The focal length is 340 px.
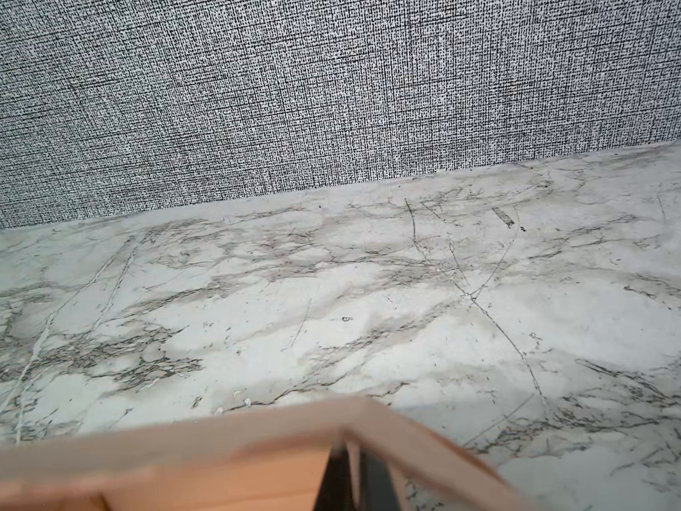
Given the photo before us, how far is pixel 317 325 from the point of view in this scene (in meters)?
0.276

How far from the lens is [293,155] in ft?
1.739

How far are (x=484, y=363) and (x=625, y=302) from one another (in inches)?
4.63

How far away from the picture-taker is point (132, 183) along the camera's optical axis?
0.590 m

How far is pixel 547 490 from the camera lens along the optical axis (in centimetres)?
15.1

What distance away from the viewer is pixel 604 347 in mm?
206

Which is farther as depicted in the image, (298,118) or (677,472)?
(298,118)

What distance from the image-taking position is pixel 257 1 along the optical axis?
1.459ft

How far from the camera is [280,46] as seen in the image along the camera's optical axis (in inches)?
18.32

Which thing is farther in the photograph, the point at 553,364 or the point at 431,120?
the point at 431,120

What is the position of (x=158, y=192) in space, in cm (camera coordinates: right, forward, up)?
(-30.1, 59.0, 9.8)

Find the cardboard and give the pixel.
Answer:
[205,491]

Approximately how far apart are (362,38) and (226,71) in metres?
0.194

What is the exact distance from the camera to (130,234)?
0.516 meters

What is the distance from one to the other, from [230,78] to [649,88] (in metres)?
0.554

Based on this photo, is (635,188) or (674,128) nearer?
(635,188)

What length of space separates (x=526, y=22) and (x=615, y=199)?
22.9cm

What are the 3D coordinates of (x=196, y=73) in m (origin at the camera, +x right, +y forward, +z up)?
(-0.202, 0.499, 0.239)
